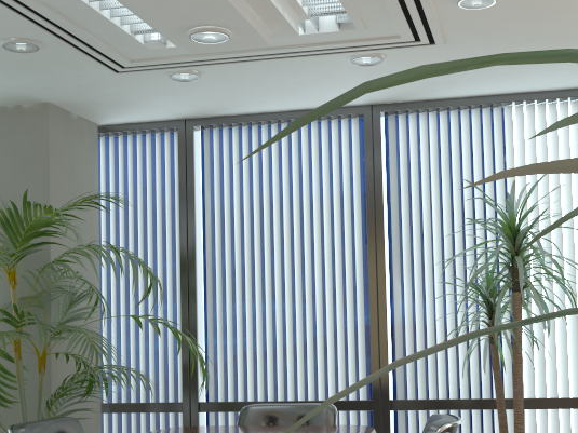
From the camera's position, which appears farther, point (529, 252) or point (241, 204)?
point (241, 204)

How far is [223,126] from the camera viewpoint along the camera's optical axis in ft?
25.5

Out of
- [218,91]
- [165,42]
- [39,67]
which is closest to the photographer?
[165,42]

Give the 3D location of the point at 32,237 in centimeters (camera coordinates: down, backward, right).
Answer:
(14, -619, -164)

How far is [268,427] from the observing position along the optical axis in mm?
5633

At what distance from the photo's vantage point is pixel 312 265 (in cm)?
750

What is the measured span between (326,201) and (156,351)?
186 centimetres

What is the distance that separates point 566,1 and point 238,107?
2951 millimetres

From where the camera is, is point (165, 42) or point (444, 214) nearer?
point (165, 42)

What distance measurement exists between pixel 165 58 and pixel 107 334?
2.78 metres

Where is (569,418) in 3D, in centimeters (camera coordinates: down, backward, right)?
(147, -681, 205)

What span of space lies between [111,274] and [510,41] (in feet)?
12.5

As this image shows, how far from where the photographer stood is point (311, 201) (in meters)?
7.56

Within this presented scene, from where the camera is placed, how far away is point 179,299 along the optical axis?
25.2ft

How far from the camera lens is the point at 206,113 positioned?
7.57 metres

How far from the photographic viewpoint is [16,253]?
5.85m

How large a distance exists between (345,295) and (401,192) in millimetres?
909

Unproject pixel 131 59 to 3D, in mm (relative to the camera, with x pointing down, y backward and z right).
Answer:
(-977, -6074, -985)

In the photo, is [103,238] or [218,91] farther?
[103,238]

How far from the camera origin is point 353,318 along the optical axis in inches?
287

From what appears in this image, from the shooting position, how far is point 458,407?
6.96 m

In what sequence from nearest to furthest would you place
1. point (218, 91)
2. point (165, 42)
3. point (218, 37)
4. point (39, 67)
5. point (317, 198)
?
point (218, 37), point (165, 42), point (39, 67), point (218, 91), point (317, 198)

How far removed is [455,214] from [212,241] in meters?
1.97
